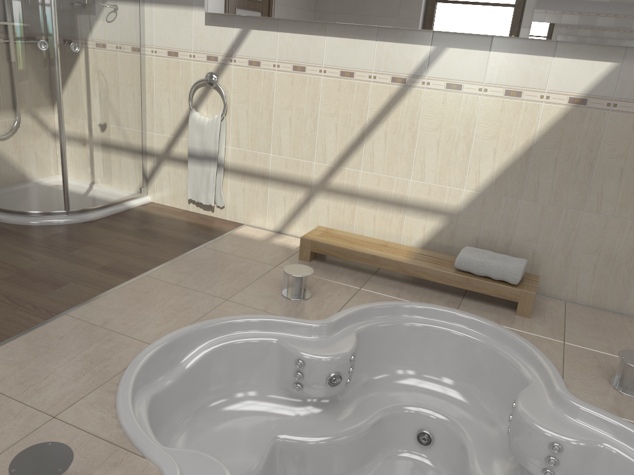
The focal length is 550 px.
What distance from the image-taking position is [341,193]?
3.33 meters

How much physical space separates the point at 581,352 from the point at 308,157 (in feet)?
6.01

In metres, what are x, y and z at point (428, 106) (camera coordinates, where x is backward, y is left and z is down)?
(-2.98, -0.61, -0.71)

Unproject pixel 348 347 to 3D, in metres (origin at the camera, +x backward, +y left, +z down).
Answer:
(-2.40, -0.14, 0.48)

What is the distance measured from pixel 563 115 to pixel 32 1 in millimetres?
2845

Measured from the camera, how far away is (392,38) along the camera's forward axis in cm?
295

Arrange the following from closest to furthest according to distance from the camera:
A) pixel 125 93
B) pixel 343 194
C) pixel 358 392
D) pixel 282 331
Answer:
pixel 282 331
pixel 358 392
pixel 343 194
pixel 125 93

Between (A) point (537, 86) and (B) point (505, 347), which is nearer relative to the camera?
(B) point (505, 347)

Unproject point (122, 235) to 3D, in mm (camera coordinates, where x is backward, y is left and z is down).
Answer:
(-3284, 1165, -9)

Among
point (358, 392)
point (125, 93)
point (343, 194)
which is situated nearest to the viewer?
point (358, 392)

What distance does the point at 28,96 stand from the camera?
122 inches

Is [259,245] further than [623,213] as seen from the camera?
Yes

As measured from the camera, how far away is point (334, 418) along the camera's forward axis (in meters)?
2.47

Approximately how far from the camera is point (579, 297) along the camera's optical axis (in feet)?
9.62

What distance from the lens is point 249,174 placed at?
3.56m

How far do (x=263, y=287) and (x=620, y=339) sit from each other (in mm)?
1733

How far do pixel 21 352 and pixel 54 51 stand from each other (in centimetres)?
183

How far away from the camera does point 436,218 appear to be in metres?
3.13

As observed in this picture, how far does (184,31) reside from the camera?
347 cm

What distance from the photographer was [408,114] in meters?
3.03

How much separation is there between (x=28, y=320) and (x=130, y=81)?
6.12 ft

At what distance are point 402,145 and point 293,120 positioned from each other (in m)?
0.70
